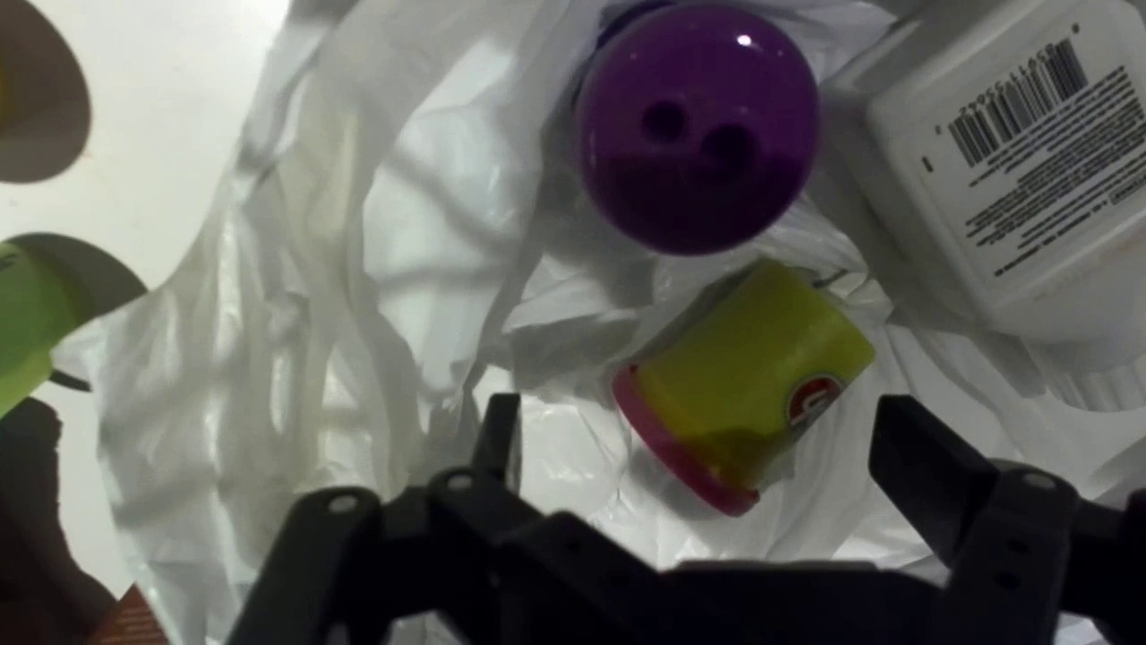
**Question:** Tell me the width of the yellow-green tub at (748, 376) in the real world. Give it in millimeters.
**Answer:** about 39 mm

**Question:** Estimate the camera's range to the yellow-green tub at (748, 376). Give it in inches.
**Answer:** about 6.3 in

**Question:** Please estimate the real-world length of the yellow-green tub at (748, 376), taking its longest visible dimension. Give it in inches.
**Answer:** about 2.2 in

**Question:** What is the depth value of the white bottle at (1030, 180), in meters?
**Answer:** about 0.143 m

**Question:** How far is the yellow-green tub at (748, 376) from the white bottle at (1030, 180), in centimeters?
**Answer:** about 7.4 cm

